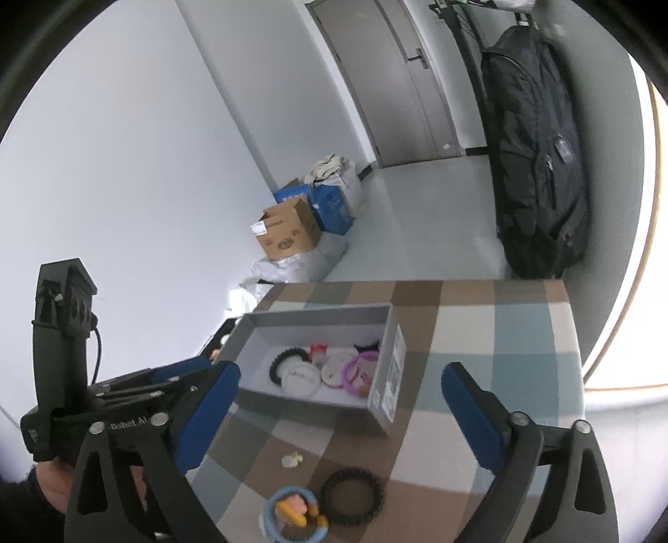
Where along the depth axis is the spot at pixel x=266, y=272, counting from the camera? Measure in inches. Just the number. 48.3
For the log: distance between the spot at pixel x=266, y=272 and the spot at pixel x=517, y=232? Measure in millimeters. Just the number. 1093
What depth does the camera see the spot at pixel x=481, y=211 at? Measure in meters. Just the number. 1.181
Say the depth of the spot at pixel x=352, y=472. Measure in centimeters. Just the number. 16.7
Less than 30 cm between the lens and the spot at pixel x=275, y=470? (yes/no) Yes.
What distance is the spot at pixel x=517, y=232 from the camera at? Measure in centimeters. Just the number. 37.0
